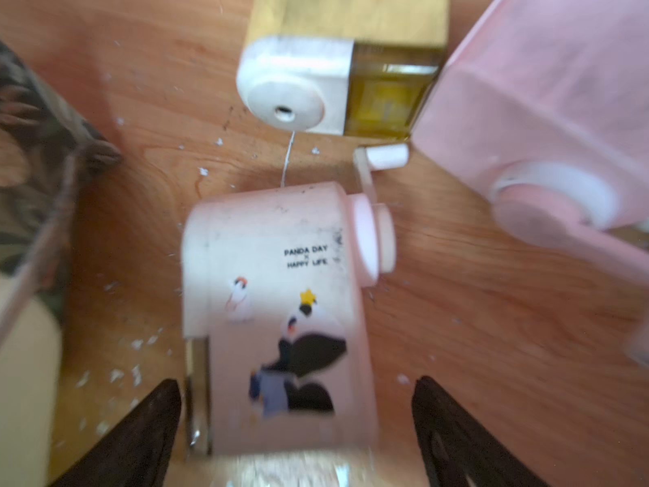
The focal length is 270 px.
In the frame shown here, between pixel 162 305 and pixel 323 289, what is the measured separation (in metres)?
0.097

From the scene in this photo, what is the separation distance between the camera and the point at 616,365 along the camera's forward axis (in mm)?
128

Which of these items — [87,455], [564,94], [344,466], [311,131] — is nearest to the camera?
[87,455]

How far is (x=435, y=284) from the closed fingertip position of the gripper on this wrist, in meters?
0.078

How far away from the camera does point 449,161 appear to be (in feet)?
0.441

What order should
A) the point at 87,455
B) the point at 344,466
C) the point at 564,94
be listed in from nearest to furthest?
the point at 87,455 → the point at 564,94 → the point at 344,466

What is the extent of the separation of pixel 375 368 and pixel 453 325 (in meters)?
0.040

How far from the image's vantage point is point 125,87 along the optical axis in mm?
159

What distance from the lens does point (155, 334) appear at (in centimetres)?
13.2

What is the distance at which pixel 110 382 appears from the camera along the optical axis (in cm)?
12.8

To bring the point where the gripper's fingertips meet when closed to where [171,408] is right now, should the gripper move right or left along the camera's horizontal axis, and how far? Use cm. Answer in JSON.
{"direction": "left", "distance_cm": 4.2}

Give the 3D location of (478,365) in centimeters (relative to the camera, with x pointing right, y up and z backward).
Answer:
(6.7, -5.0, -12.8)

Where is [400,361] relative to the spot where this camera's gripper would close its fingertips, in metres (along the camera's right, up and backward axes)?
(0.042, -0.001, -0.033)

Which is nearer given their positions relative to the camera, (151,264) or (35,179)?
(35,179)

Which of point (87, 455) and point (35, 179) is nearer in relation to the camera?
point (87, 455)

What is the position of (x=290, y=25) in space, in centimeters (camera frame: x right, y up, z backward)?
(-1.4, 8.2, -10.8)

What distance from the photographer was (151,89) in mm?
158

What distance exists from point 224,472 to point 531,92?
0.182m

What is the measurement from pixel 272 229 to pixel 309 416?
0.056 metres

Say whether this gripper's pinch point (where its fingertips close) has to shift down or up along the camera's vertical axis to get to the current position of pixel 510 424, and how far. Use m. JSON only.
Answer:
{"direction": "down", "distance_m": 0.022}

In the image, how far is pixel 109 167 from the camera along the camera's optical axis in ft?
0.487

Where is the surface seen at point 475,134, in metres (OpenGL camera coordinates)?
(0.058, 0.040, -0.112)

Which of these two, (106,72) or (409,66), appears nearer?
(409,66)

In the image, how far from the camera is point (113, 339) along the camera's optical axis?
132mm

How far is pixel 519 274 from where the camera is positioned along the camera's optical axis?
0.442 ft

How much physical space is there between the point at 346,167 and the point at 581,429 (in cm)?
14.5

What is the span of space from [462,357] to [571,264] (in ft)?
0.209
